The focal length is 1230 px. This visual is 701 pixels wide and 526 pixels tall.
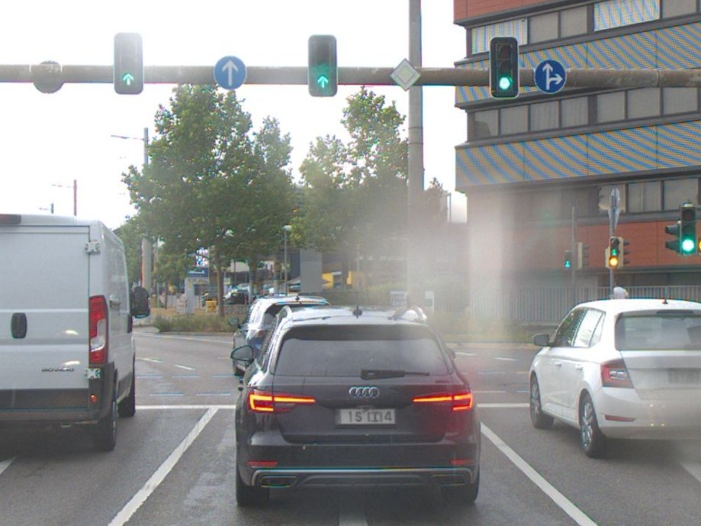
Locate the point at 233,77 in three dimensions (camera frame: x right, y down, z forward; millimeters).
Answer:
(-2088, -3160, 22145)

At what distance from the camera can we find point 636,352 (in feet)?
36.6

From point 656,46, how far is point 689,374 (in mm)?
44716

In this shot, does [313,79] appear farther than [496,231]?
No

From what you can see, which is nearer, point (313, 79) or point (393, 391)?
point (393, 391)

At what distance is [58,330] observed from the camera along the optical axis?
11.3 metres

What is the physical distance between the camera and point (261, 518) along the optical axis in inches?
321

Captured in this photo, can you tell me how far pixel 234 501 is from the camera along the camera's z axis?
8068mm

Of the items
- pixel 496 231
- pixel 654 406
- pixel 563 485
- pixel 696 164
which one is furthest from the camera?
pixel 496 231

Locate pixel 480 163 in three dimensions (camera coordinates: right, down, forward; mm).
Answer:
(6397, -4623, 60366)

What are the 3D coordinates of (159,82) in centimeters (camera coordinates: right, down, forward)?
(-341, -307, 2213)

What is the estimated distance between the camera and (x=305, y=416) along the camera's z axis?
317 inches

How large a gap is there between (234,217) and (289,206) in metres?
2.69

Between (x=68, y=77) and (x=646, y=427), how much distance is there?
14.2m

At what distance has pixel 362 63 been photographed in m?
22.3

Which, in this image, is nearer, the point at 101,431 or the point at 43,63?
the point at 101,431

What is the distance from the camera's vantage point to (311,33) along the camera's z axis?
870 inches

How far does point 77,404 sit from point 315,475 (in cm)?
404

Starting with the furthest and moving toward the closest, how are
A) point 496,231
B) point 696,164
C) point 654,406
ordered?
point 496,231 → point 696,164 → point 654,406

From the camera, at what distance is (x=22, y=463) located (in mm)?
11428

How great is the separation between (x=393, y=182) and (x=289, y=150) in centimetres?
1027

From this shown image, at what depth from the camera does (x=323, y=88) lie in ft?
72.1

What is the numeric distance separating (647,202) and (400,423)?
48145 mm
